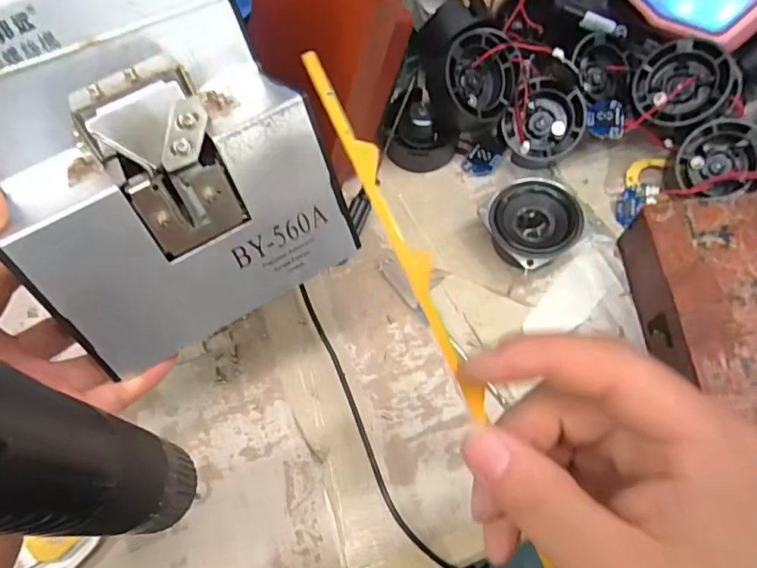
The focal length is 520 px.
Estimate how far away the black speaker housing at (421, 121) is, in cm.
35.7
